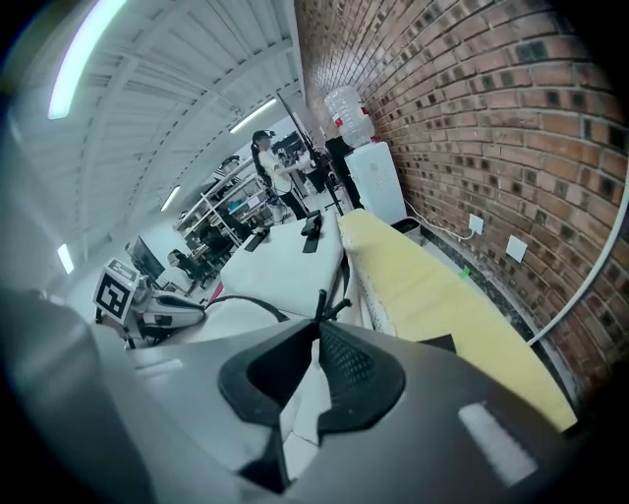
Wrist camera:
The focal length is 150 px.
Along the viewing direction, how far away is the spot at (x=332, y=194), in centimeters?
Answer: The depth is 153.2 cm.
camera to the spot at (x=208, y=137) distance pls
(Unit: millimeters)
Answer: 2597 mm from the camera.
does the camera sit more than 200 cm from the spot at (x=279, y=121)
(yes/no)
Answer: yes
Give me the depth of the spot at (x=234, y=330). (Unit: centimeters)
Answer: Somewhere near 18.0 cm.
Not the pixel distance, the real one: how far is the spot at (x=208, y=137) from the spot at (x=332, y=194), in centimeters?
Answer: About 367.3 cm apart.
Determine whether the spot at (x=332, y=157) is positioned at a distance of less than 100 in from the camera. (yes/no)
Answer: yes
